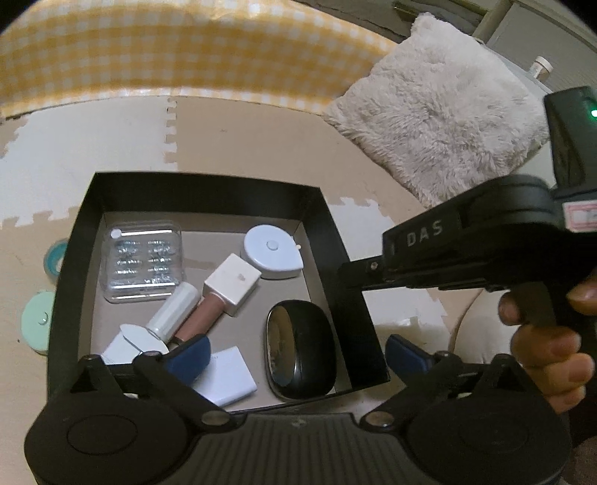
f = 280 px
From where this photo was taken, how far away is the flat white square seen at (x=227, y=375)?
[A] 6.6 inches [B] 3.2 inches
A
Quick sanity check: the black oval mouse seen at (x=302, y=349) more than 5.1 inches out from the camera?
[A] No [B] Yes
B
what depth is the black open box seen at (x=332, y=238) at
[A] 15.4 inches [B] 8.8 inches
B
Any idea how far the square white cap seen at (x=227, y=287) is from the round white puck seen at (x=272, y=252)?
[A] 1.6 inches [B] 2.3 inches [C] 3.5 inches
B
Please tell me the depth of pixel (x=517, y=302) as seen from the camera.
[A] 5.9 inches [B] 2.7 inches [C] 4.0 inches [D] 8.6 inches
C
What is the distance between the camera and the white tube seen at (x=175, y=307)?
[A] 17.7 inches [B] 7.0 inches [C] 28.1 inches [D] 11.1 inches
B
Which is more close to camera, the round white puck seen at (x=272, y=252) or the shaggy cream cushion seen at (x=441, y=123)?
[A] the round white puck [B] the shaggy cream cushion
A
How far back from pixel (x=418, y=221) is the square white cap seen at (x=227, y=287) along the optical axis?
[A] 6.2 inches [B] 3.8 inches [C] 2.4 inches
B
